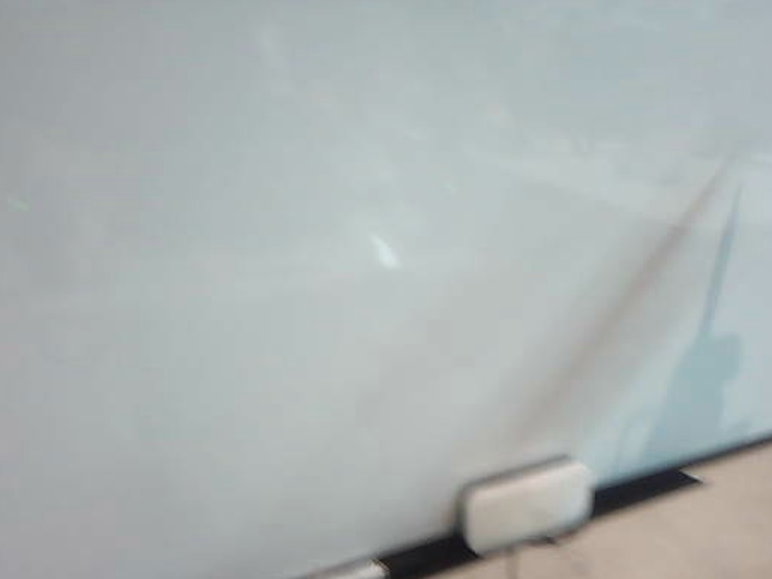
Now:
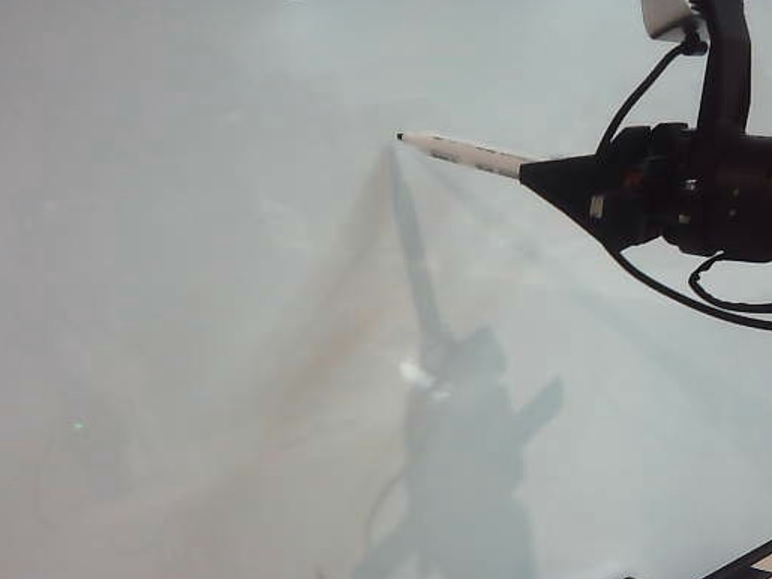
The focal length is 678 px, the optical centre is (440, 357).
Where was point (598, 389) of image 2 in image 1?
[582, 263]
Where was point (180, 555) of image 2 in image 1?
[120, 334]
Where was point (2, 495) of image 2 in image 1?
out of view
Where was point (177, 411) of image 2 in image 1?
[136, 175]
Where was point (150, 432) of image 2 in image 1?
[103, 192]
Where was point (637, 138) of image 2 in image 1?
moved
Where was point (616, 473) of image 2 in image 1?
[579, 353]
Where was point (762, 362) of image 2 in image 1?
[747, 274]
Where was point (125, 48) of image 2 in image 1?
out of view
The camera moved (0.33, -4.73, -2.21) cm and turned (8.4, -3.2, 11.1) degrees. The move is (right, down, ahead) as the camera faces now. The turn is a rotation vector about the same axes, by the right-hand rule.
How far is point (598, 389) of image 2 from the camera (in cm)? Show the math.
Match in image 1: (582, 263)
Lens distortion: small
Corrected for the turn = (582, 263) rotated by (-8.4, 3.2, -11.1) degrees = (609, 333)
Shift in y = 333 − 389 = -56 px
Pixels from centre = 333 − 357 = -24 px
Depth = (focal length × move down − pixels from centre × move ahead) / shift = (678 × (-4.73) − (-24) × (-2.21)) / (-56) = (-3206.94 − 53.04) / (-56) = -3259.98 / (-56) = 58.2 cm
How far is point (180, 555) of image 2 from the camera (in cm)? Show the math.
Match in image 1: (120, 334)
Lens distortion: small
Corrected for the turn = (120, 334) rotated by (-8.4, 3.2, -11.1) degrees = (172, 490)
Shift in y = 490 − 555 = -65 px
Pixels from centre = 490 − 357 = 133 px
Depth = (focal length × move down − pixels from centre × move ahead) / shift = (678 × (-4.73) − 133 × (-2.21)) / (-65) = (-3206.94 − (-293.93)) / (-65) = -2913.01 / (-65) = 44.8 cm
